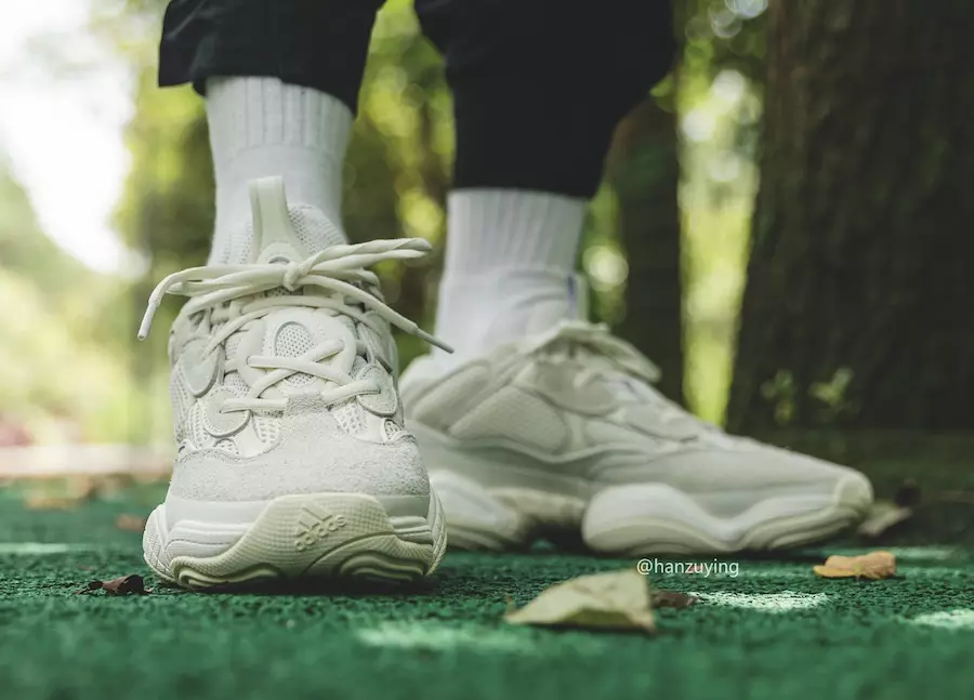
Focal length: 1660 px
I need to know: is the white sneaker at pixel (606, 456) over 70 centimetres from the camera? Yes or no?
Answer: Yes
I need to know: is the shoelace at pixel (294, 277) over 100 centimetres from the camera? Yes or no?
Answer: No
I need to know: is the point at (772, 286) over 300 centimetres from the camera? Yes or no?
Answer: No
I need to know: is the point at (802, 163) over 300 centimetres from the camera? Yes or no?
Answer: No
